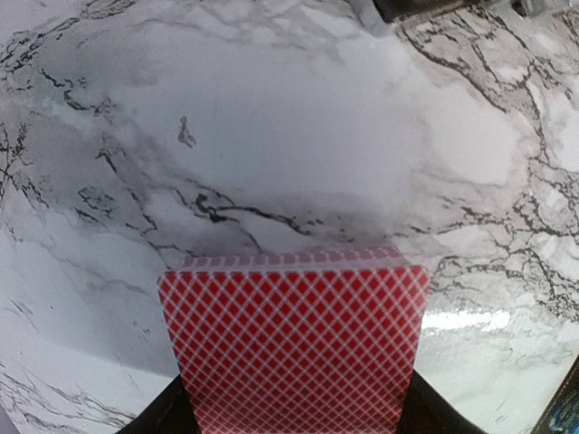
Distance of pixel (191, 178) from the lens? ~7.6 centimeters
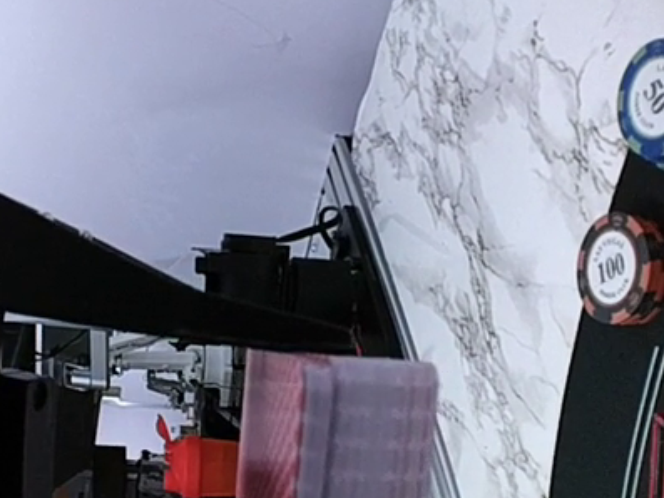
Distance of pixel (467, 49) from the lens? ~34.7 centimeters
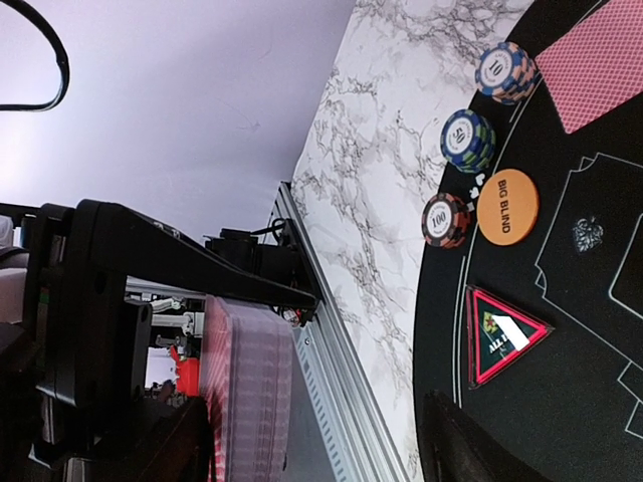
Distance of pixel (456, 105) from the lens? ~25.3 centimeters
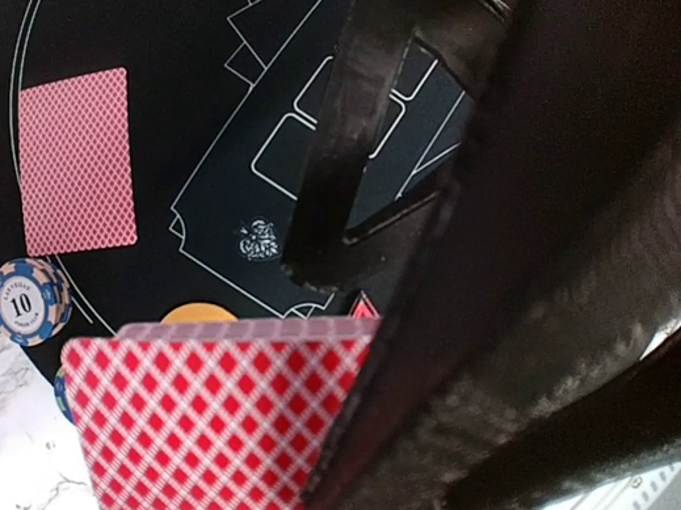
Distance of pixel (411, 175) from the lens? ~21.1 centimeters
